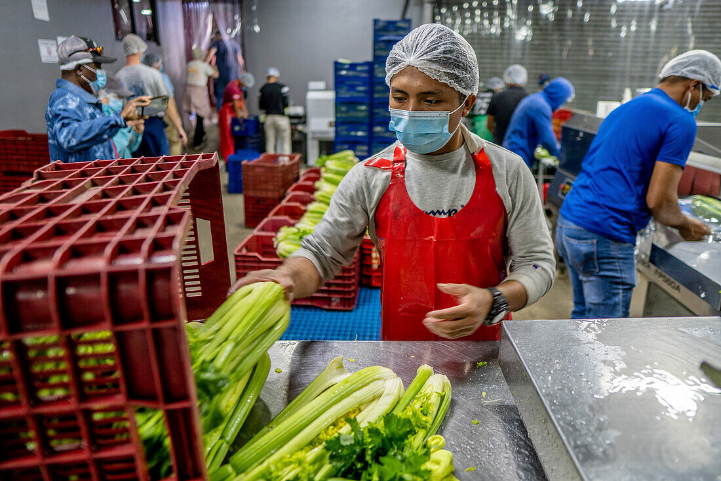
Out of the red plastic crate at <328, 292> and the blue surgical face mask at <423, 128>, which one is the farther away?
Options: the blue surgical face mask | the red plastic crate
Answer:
the red plastic crate
